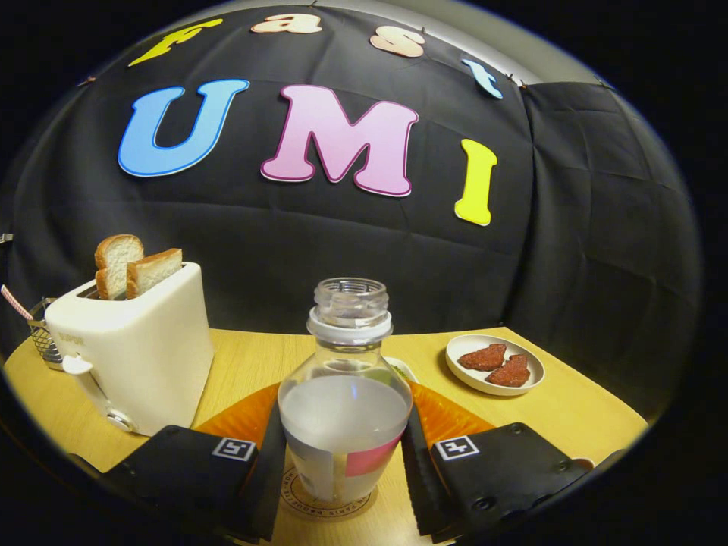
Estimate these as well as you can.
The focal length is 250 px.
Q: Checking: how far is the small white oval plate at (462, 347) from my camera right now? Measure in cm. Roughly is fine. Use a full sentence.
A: The small white oval plate at (462, 347) appears at a camera distance of 42 centimetres.
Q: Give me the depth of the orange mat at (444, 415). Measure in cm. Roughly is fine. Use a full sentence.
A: In this image, the depth of the orange mat at (444, 415) is roughly 9 centimetres.
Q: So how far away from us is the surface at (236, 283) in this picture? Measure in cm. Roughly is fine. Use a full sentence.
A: Seen from the camera, the surface at (236, 283) lies at a depth of 46 centimetres.
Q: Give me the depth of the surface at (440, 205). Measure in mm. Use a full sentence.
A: The surface at (440, 205) is at a depth of 610 millimetres.
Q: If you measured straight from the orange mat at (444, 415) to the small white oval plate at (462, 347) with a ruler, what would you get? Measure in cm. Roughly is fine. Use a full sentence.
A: The real-world distance between the orange mat at (444, 415) and the small white oval plate at (462, 347) is approximately 38 centimetres.
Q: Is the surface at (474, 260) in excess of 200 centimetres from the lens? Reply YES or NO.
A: NO
